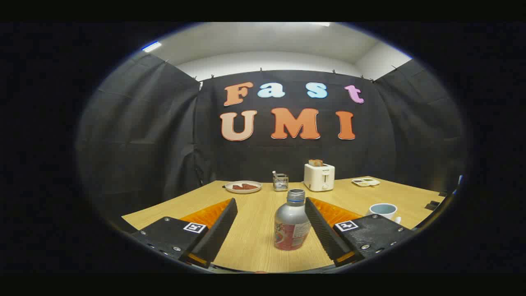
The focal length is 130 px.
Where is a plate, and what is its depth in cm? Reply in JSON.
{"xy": [238, 183], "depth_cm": 75.6}
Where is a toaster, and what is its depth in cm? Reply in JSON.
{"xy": [318, 175], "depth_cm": 56.7}
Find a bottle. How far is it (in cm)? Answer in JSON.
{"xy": [291, 220], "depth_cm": 18.4}
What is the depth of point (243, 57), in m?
0.959
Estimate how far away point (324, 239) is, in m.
0.073
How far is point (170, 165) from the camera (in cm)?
69.5
